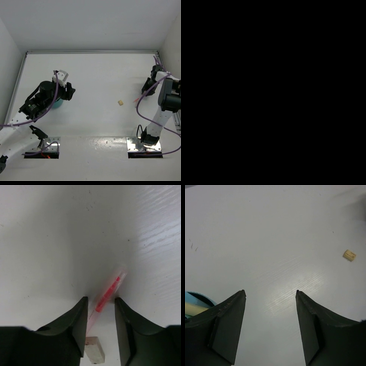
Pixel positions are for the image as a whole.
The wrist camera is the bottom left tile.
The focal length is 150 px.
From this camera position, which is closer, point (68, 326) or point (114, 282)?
point (68, 326)

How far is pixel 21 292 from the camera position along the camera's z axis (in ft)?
0.514

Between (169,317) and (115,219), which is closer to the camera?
(115,219)

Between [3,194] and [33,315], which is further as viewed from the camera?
[33,315]

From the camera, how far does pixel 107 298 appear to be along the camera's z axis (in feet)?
0.476

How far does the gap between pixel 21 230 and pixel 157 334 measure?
0.375 ft

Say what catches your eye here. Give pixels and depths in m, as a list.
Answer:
- small white block (95, 353): 0.197 m
- pink core (109, 289): 0.138 m

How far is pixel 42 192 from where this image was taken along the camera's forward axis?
0.097m

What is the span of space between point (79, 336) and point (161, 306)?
9.4cm

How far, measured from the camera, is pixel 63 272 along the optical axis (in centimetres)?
13.3

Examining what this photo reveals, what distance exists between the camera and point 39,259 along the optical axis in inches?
5.08

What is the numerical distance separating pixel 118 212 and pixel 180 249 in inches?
2.14

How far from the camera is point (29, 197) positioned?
10.0cm

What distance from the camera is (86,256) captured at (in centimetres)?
12.0

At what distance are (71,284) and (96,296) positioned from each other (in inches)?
1.03

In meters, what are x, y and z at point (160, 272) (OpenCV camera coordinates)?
(0.058, -0.003, 0.119)

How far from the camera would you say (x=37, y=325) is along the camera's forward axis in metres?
0.190

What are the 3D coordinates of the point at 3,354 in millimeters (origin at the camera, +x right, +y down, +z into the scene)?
(-17, 16, 31)
